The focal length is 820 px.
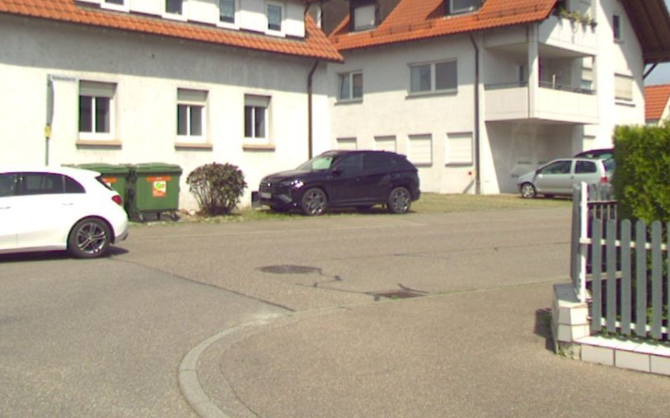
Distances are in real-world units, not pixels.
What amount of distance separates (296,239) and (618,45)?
85.6 ft

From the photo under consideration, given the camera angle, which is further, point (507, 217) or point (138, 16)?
point (507, 217)

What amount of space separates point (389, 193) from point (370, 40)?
1419 centimetres

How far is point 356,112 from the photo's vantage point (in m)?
35.2

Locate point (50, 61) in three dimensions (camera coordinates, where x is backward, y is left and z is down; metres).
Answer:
(-17.82, 6.38, -3.20)

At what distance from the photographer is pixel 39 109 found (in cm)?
1766

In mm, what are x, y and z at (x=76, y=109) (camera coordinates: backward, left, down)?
(-18394, 5940, -2208)

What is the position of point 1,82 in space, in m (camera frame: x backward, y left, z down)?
(-16.95, 7.14, -2.61)

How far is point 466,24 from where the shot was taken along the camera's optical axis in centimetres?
3148

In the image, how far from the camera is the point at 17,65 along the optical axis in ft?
56.6

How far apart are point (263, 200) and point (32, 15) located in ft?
23.2

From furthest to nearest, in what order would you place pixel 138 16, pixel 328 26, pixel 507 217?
pixel 328 26 → pixel 507 217 → pixel 138 16

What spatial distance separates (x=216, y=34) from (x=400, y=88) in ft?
44.4

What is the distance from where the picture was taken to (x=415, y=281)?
427 inches

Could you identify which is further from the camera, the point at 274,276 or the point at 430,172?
the point at 430,172

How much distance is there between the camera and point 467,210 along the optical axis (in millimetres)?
25268

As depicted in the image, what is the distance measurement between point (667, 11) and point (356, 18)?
13901 mm

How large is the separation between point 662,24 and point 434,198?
14993 mm

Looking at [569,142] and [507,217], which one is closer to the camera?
[507,217]

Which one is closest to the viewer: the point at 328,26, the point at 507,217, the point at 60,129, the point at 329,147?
the point at 60,129

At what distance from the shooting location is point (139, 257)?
13.0 m

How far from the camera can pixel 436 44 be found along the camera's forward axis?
32.4 m

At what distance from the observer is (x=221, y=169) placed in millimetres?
19559
